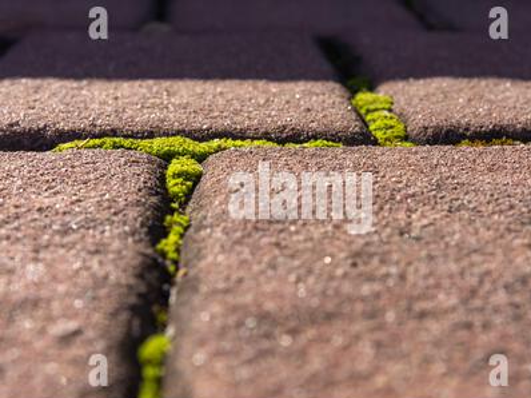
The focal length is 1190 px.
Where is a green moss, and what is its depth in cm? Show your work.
Pixel: (176, 144)
Edge pixels: (54, 150), (339, 144)
Span in the image = sqrt((339 - 54)^2 + (150 - 144)^2) = 285 px
Actual span: about 10.5 cm
Distance from the camera = focal length * actual span / span in the image = 1190 * 10.5 / 285 = 43.8 cm
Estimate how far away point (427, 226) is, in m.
0.379
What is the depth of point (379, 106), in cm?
48.8
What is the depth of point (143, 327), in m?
0.337
